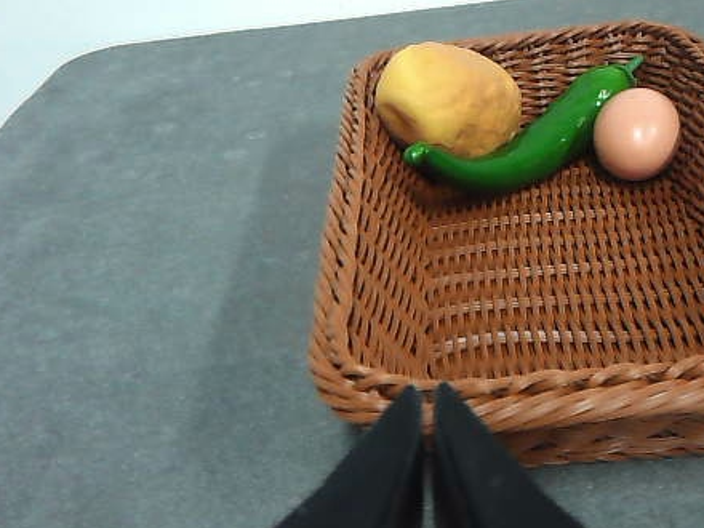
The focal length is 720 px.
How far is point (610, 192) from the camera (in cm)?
37.7
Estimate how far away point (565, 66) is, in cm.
43.2
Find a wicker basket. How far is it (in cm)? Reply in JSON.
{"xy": [575, 397], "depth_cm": 19.6}
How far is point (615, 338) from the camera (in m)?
0.289
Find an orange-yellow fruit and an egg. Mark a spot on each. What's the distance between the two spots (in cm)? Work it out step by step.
Orange-yellow fruit: at (448, 98), depth ≈ 34.9 cm
Egg: at (639, 133), depth ≈ 36.0 cm
Offset in the image plane ≈ 9.6 cm
Depth offset = 36.0 - 34.9 = 1.1 cm
Distance = sqrt(offset in the image plane^2 + depth offset^2) = sqrt(9.6^2 + 1.1^2) = 9.7 cm
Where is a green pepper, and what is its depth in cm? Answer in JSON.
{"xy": [538, 140], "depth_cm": 38.1}
